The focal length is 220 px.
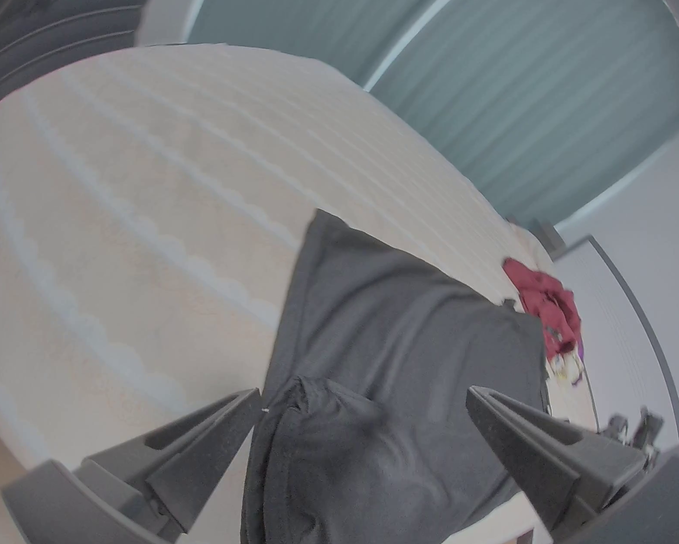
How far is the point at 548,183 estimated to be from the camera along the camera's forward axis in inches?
48.23

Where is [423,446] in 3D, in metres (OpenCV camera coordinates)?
(0.070, 0.150, 0.153)

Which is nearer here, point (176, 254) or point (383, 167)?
point (176, 254)

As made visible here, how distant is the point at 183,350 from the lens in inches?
4.68

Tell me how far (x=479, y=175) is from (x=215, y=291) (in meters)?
1.805

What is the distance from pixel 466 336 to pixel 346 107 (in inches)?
26.73

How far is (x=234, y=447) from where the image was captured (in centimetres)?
6.9

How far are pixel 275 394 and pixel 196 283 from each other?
0.092 metres

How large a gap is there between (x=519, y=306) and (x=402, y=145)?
1.981 feet

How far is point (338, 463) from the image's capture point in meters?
0.119

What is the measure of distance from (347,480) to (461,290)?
29.7 cm

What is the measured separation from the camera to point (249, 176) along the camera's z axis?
227 mm

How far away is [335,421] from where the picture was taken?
0.137 m

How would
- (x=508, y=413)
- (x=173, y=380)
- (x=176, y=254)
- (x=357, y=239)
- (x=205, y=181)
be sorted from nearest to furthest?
(x=508, y=413) < (x=173, y=380) < (x=176, y=254) < (x=205, y=181) < (x=357, y=239)

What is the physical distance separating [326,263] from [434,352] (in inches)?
5.89

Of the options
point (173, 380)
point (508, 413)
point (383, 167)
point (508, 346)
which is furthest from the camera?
point (383, 167)

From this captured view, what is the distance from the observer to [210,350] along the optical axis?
5.01 inches

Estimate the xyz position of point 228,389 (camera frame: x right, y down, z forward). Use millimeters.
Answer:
(-69, 70, 120)

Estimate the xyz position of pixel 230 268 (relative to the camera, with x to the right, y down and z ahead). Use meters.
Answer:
(-0.083, -0.003, 0.164)

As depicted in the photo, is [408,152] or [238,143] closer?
[238,143]

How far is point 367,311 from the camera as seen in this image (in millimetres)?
205

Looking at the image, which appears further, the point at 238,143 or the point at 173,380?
the point at 238,143

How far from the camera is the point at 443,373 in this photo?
21.3 centimetres
